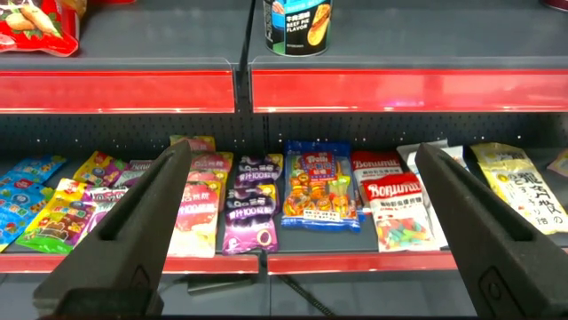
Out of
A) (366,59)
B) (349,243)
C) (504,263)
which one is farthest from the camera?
(349,243)

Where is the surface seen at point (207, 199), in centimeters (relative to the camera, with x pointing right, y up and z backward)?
(-16.2, -6.8, -62.5)

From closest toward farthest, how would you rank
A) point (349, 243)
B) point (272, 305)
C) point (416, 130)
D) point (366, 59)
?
point (366, 59)
point (349, 243)
point (416, 130)
point (272, 305)

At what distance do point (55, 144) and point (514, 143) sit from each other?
1.213 m

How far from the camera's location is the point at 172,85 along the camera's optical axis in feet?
0.912

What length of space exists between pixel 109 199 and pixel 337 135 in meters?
0.548

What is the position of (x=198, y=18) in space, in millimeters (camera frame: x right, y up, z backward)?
(-102, 182, -350)

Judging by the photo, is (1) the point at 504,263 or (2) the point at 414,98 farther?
(2) the point at 414,98

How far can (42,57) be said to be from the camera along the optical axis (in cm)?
29.0

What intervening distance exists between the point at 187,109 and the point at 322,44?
0.481ft

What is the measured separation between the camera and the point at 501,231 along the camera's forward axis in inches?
3.37

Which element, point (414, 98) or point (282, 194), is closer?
point (414, 98)

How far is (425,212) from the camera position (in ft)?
2.007

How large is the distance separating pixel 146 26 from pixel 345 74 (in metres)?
0.239

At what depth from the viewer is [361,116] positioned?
69.4 centimetres

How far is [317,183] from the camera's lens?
0.652m

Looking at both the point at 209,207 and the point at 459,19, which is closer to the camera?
the point at 459,19

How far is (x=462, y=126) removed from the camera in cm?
72.9

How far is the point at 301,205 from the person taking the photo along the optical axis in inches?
24.30

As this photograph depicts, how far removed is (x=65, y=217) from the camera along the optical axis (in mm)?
639

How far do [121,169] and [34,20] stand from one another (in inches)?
19.19

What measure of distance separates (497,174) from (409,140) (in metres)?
0.209

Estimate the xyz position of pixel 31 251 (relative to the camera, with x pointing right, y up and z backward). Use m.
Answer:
(-0.537, -0.177, -0.624)
